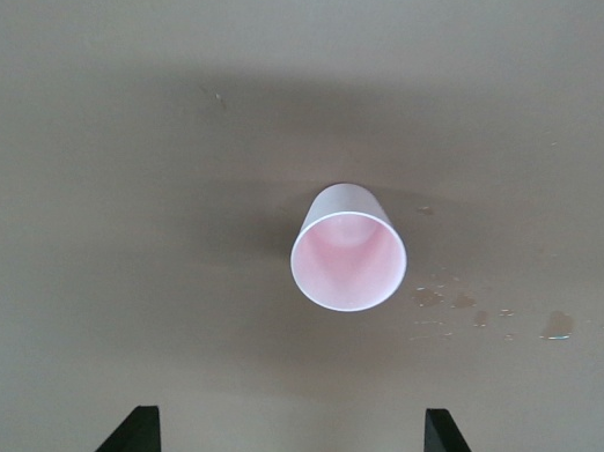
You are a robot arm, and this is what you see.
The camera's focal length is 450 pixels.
Align with the pink cup: left or right?
Answer: right
The pink cup: still ahead of the fingertips after they advance 30cm in the direction they face? True or false?
Answer: false
What vertical correction in the tool frame aligns the tool tip with the pink cup?
Answer: up: 4.9cm
